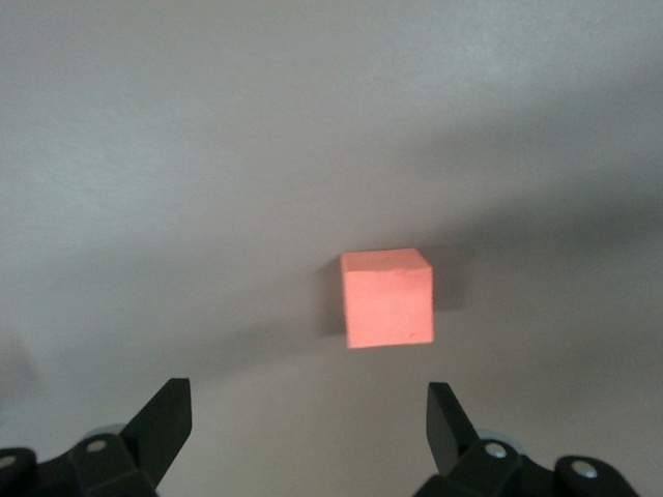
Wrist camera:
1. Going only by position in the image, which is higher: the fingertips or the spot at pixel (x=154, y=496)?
The fingertips
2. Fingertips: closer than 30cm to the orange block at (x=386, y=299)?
Yes
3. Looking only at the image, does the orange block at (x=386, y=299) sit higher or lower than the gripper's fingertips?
Higher
